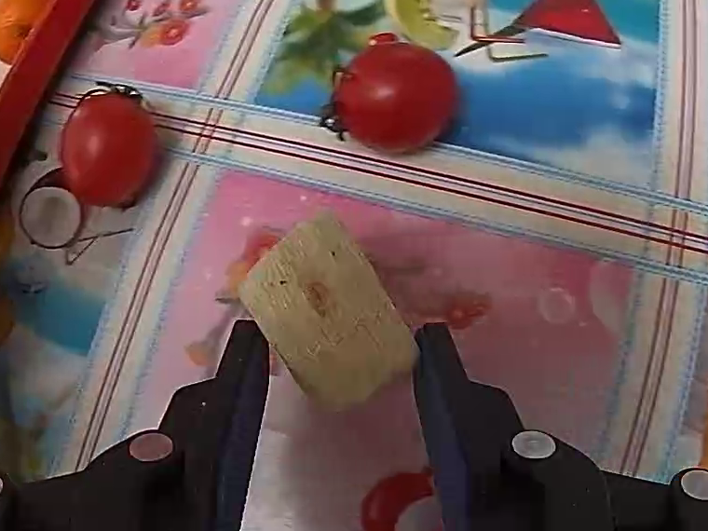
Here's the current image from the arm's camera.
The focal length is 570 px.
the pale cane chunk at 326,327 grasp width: 3.5 centimetres
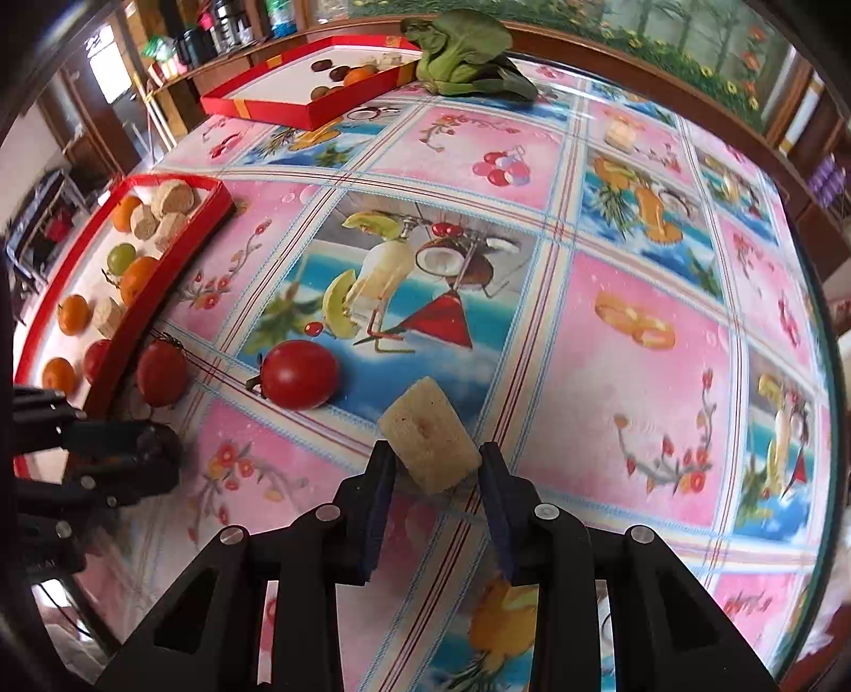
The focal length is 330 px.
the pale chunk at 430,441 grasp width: 2.4 centimetres
